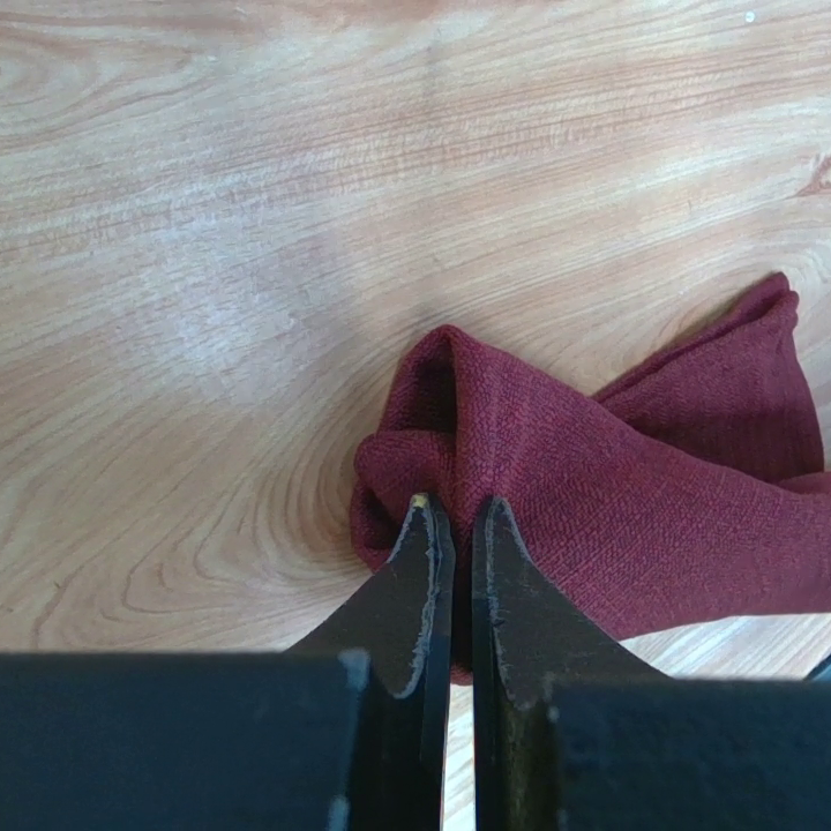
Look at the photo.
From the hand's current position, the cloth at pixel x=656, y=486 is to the right.
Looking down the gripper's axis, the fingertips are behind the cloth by 2.1 cm.
